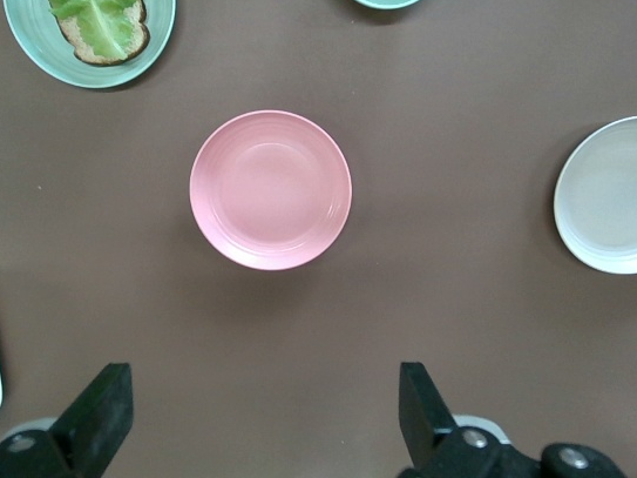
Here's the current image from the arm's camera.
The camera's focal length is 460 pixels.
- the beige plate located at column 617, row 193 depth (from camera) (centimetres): 56.3
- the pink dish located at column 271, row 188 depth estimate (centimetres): 57.7
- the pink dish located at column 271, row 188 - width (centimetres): 20.0
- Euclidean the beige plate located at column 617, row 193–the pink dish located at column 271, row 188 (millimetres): 433
